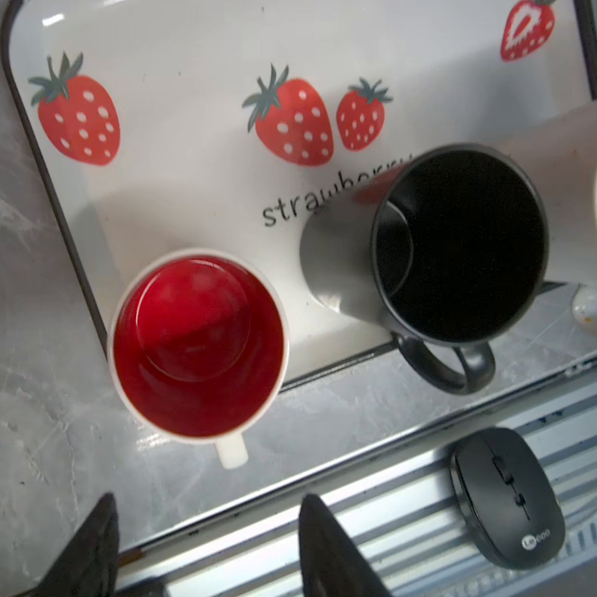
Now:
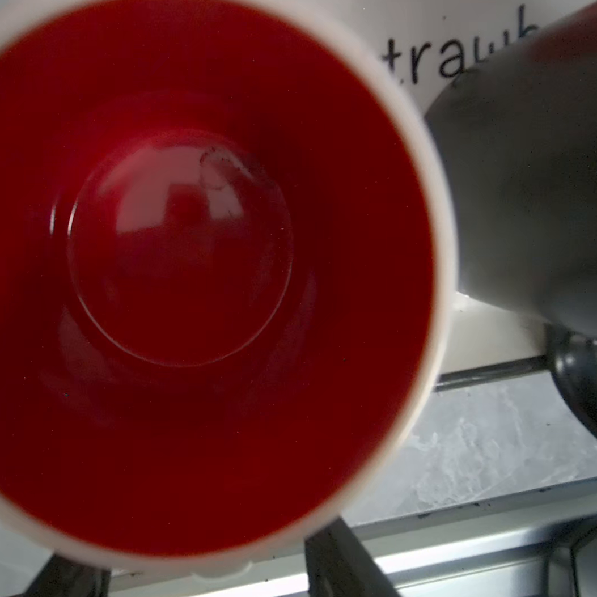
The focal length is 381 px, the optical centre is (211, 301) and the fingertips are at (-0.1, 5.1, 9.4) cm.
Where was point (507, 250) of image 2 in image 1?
[359, 293]
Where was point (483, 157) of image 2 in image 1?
[339, 247]
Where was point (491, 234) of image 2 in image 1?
[350, 284]
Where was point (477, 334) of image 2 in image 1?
[359, 332]
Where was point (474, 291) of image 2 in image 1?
[349, 313]
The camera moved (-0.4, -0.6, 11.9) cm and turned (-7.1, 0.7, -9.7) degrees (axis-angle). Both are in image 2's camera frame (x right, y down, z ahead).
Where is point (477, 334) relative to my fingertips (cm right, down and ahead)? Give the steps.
Same point in image 1: (359, 332)
Lens distortion: small
Without the rotation = (359, 332) rotated by (7.1, -0.7, 9.7) degrees = (349, 309)
Shift in x = 349 - 477 = -128 px
Pixels from centre = 349 - 211 = 138 px
Depth = (focal length × move right - pixels from centre × move ahead) / shift = (381 × (-0.4) - 138 × 11.9) / (-128) = (-152.4 - 1642.2) / (-128) = -1794.6 / (-128) = 14.0 cm
Right of the camera = (x - centre x) × depth / focal length = (477 - 211) × 14.0 / 381 = 9.8 cm
Down from the camera = (y - centre y) × depth / focal length = (334 - 301) × 14.0 / 381 = 1.2 cm
From the fingertips = (right, down, depth) - fingertips = (9.8, 1.2, 14.0) - (-0.1, 5.1, 9.4) = (9.9, -3.9, 4.6) cm
Would the fingertips close on that exact spot? no
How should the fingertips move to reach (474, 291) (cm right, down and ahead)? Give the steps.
Same point in image 1: (349, 313)
Lens distortion: small
Without the rotation = (349, 313) rotated by (7.1, -0.7, 9.7) degrees = (344, 289)
Shift in x = 344 - 474 = -130 px
Pixels from centre = 344 - 211 = 133 px
Depth = (focal length × move right - pixels from centre × move ahead) / shift = (381 × (-0.4) - 133 × 11.9) / (-130) = (-152.4 - 1582.7) / (-130) = -1735.1 / (-130) = 13.3 cm
Right of the camera = (x - centre x) × depth / focal length = (474 - 211) × 13.3 / 381 = 9.2 cm
Down from the camera = (y - centre y) × depth / focal length = (291 - 301) × 13.3 / 381 = -0.3 cm
From the fingertips = (right, down, depth) - fingertips = (9.2, -0.3, 13.3) - (-0.1, 5.1, 9.4) = (9.3, -5.4, 3.9) cm
Would the fingertips close on that exact spot? no
